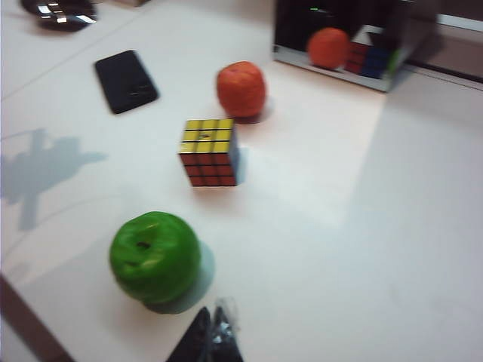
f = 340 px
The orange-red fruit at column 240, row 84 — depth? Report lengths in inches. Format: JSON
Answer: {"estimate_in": 17.1}
